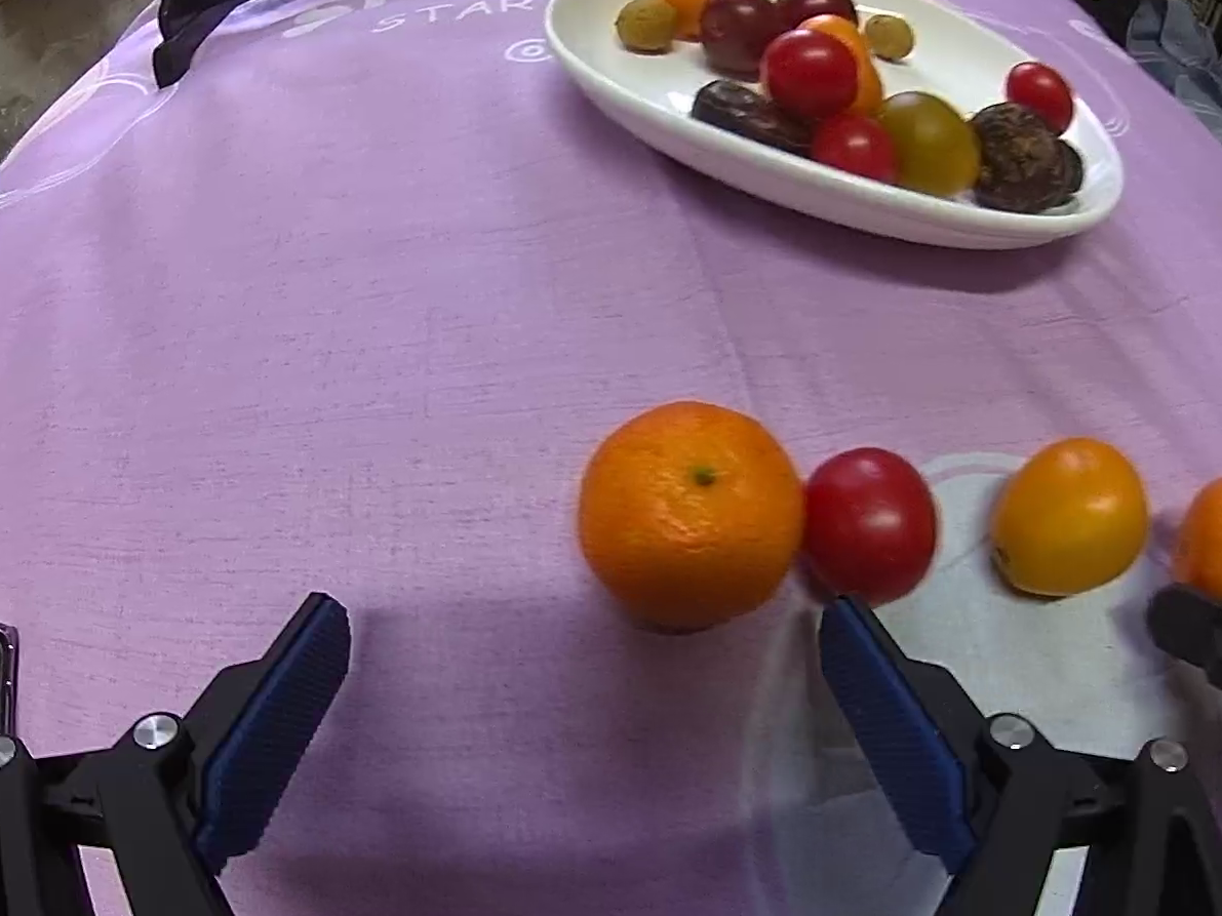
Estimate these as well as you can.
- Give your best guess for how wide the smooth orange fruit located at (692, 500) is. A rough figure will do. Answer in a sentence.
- The real-world width of the smooth orange fruit located at (692, 500) is close to 42 mm.
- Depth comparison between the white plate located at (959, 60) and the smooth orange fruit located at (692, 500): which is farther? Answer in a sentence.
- For the white plate located at (959, 60) versus the smooth orange fruit located at (692, 500), the deeper object is the white plate.
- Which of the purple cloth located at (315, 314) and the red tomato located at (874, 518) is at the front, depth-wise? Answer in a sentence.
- When the purple cloth located at (315, 314) and the red tomato located at (874, 518) are compared by distance to the camera, the closer is the red tomato.
